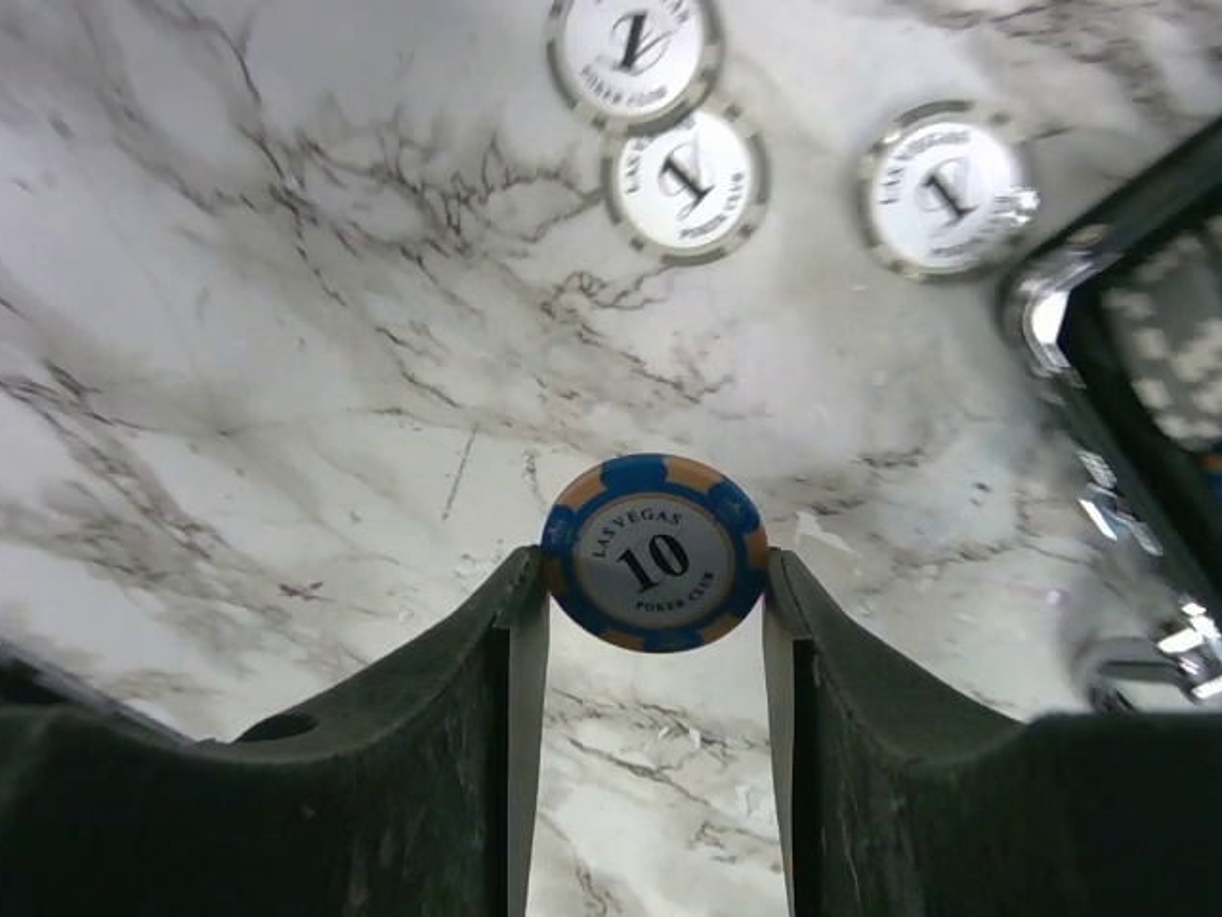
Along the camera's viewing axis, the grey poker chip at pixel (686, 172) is 19.6 cm out.
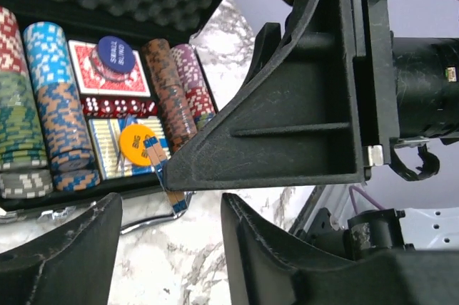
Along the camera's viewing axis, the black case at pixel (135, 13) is 38.7 cm out.
